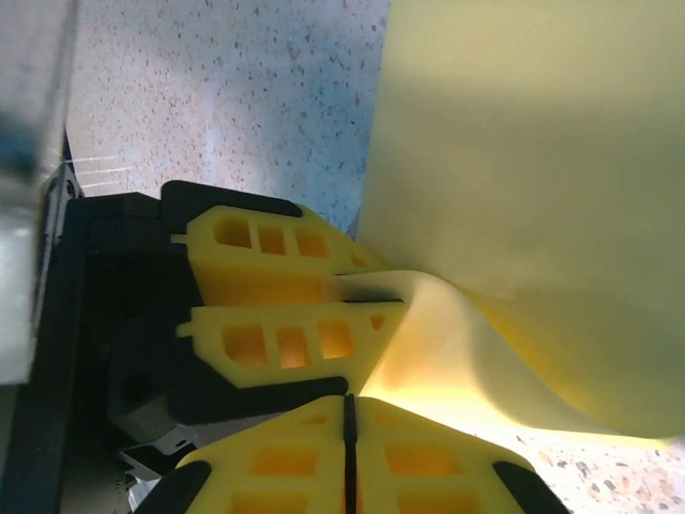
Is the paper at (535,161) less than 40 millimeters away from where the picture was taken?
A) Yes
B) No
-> B
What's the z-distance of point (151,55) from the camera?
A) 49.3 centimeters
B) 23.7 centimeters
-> B
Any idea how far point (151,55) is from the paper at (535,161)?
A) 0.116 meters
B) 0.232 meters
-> B
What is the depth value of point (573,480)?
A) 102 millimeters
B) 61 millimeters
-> A
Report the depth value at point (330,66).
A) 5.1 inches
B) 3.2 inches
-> A
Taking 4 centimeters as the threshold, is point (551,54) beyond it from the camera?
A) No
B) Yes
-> B
